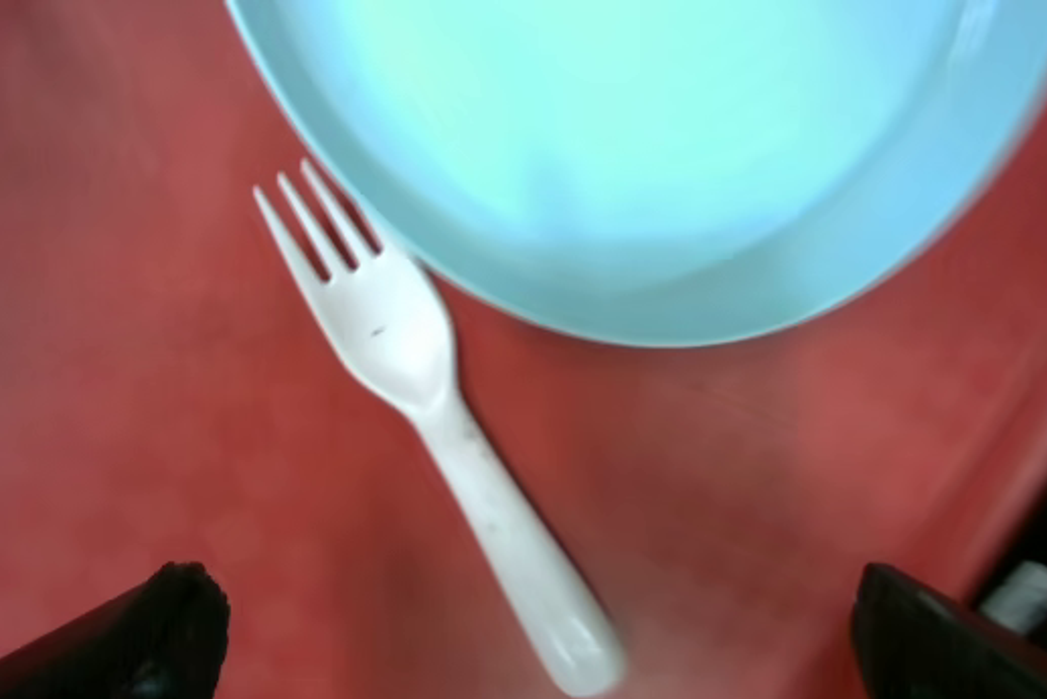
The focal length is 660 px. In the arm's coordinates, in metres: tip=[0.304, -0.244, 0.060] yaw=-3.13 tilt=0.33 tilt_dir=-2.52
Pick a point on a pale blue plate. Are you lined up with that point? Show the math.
Pale blue plate: pixel (663, 165)
Spot straight below the gripper: (464, 442)
Gap right in the picture ≈ 0.048 m
Gap up in the picture ≈ 0.062 m
Picture right, in the arm's axes = (cos(yaw), sin(yaw)) = (cos(-3.13), sin(-3.13)) = (-1.000, -0.012)
Picture up, in the arm's axes = (-sin(yaw), cos(yaw)) = (0.012, -1.000)
Move = gap right * picture right + gap up * picture up = 0.048 * (-1.000, -0.012) + 0.062 * (0.012, -1.000) = (-0.047, -0.063) m
Goal = tip + move = (0.304, -0.244) + (-0.047, -0.063) = (0.257, -0.307) m
Distance to move = sqrt((-0.047)^2 + (-0.063)^2) = 0.079 m
Lined up (within 0.02 m)? 0.079 >= 0.02, so no
